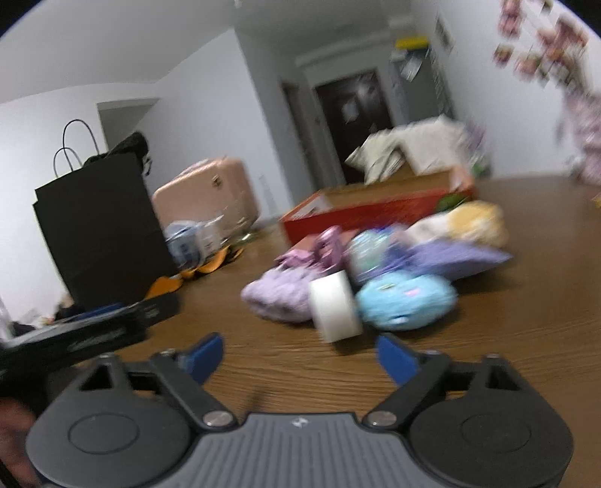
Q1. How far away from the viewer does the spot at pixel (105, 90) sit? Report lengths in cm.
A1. Roughly 213.5 cm.

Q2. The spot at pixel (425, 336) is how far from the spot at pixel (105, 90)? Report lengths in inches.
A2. I get 148.4 in.

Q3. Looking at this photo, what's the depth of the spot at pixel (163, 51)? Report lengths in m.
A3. Roughly 2.150 m from the viewpoint.

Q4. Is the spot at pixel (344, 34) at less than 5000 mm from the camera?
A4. Yes

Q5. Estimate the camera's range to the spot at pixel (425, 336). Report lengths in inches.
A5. I'd estimate 8.8 in.

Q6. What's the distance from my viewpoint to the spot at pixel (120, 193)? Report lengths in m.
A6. Its depth is about 0.489 m.

